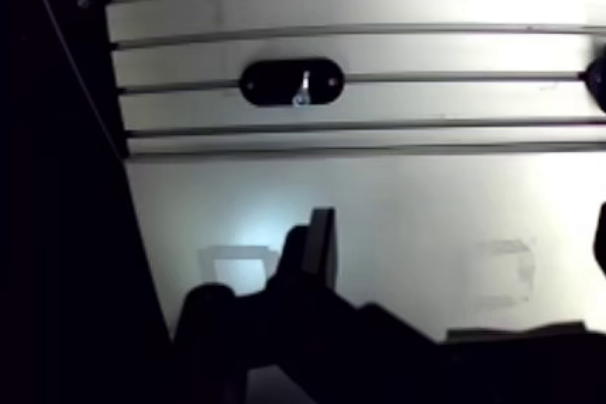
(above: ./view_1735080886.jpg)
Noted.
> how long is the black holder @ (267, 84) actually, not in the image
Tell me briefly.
Roughly 105 mm.
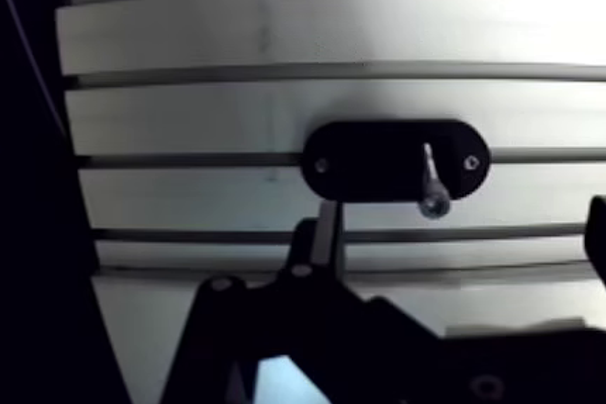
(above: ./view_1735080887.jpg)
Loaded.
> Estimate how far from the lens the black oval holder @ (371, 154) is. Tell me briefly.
288 mm, roughly.
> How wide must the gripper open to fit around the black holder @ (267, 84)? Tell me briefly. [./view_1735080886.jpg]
44 mm or so.
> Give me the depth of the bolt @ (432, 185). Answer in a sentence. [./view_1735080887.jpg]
That's 262 mm.
